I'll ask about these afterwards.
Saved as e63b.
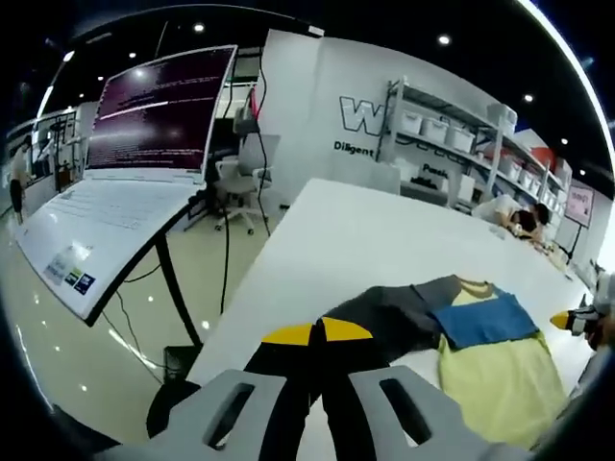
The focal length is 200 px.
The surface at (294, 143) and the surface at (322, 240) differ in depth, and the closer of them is the surface at (322, 240).
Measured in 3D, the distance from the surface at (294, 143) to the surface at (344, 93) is 1.0 m.
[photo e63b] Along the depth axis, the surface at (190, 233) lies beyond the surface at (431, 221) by 1.1 m.
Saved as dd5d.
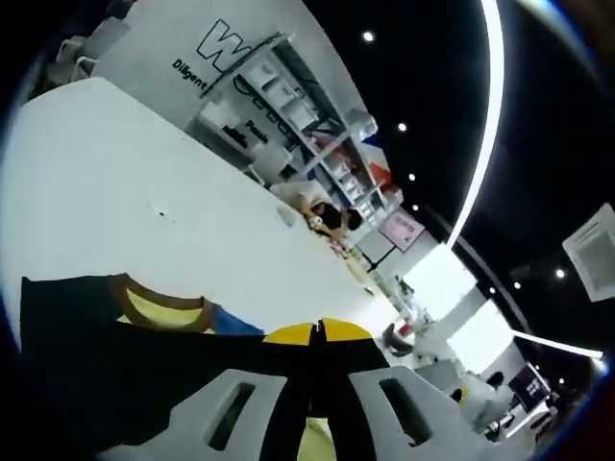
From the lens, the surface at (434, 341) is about 4.3 m away.
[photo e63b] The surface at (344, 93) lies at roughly 2.2 m from the camera.
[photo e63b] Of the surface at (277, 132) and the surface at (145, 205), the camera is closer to the surface at (145, 205).
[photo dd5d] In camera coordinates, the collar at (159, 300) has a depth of 0.2 m.
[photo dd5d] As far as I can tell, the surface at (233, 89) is 1.8 m from the camera.
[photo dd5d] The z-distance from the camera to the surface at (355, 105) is 2.9 m.
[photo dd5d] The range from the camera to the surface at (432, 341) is 4.3 m.
